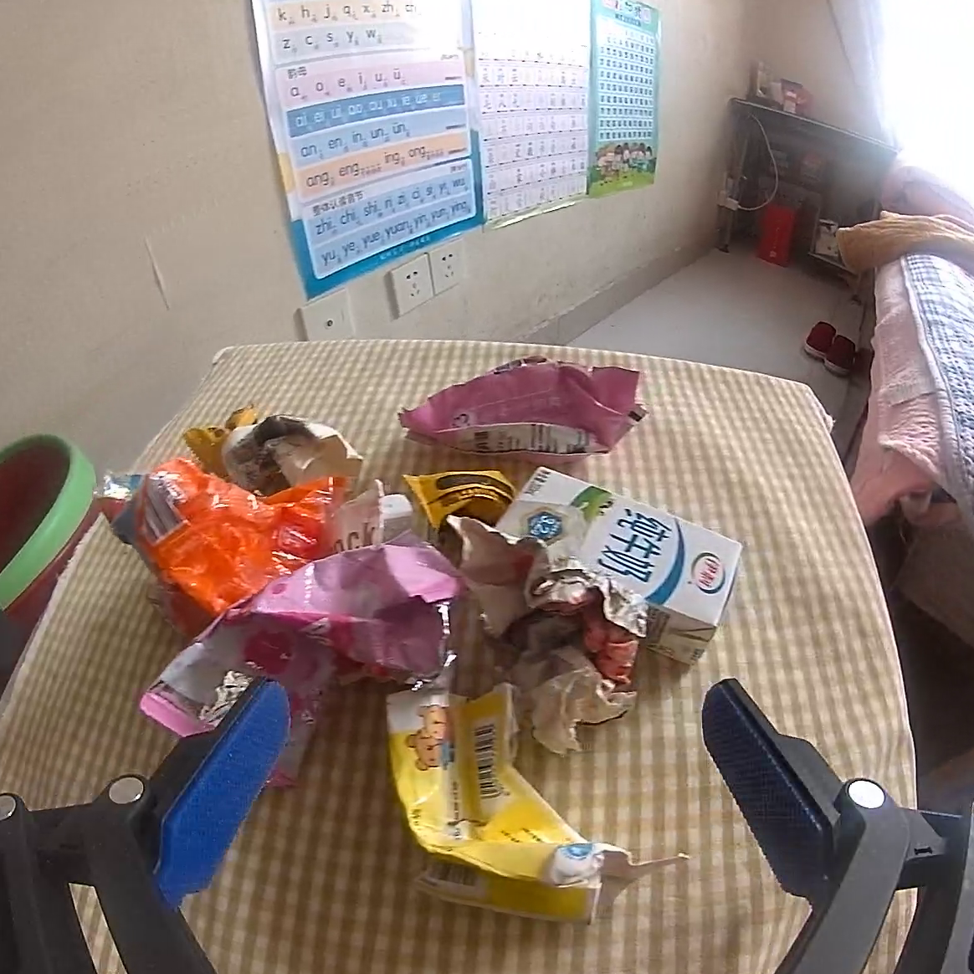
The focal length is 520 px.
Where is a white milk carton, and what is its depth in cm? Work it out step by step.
Location: (672, 561)
Endpoints: (504, 513), (723, 608)
Size in pixels = sqrt((723 - 504)**2 + (608 - 513)**2) = 239 px
True size ~ 10.9 cm
Depth = focal length * true size / size in pixels = 520 * 10.9 / 239 = 23.7 cm
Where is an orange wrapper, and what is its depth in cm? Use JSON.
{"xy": [212, 539], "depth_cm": 18.5}
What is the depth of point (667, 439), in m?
0.330
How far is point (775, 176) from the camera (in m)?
1.572
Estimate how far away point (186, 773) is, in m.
0.068
